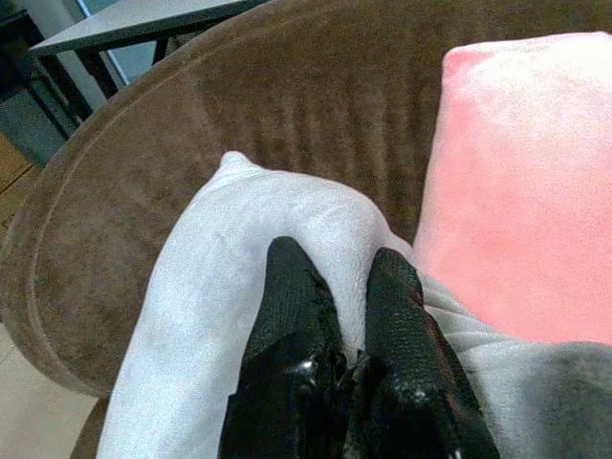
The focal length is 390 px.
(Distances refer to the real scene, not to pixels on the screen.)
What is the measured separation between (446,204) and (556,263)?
0.279ft

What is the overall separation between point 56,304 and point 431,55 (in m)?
0.467

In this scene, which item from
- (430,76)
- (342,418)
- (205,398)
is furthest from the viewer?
(430,76)

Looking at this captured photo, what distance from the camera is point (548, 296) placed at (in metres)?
0.238

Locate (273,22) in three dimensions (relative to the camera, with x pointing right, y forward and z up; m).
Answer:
(-0.037, 0.428, 0.226)

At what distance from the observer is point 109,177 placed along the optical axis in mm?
434

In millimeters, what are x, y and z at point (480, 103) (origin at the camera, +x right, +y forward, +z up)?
(127, 284, 90)

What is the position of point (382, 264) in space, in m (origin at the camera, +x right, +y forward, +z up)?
(0.015, 0.076, -0.008)

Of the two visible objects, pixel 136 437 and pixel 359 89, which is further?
pixel 359 89

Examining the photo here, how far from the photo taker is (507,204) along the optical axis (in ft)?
0.842

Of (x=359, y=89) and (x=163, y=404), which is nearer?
(x=163, y=404)

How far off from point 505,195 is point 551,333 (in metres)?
0.091

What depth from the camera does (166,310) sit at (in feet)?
0.425

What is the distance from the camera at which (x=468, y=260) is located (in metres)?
0.275

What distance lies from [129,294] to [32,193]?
0.495 ft

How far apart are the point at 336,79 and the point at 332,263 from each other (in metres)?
0.372

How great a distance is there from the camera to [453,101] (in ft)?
0.991

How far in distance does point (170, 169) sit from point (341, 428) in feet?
1.425

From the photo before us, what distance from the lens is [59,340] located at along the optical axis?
42.5 centimetres

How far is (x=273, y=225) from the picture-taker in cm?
10.5

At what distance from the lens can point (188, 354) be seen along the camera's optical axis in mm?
116

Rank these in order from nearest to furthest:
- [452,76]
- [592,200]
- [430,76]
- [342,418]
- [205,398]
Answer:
1. [342,418]
2. [205,398]
3. [592,200]
4. [452,76]
5. [430,76]

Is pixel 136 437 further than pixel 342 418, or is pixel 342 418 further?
pixel 136 437
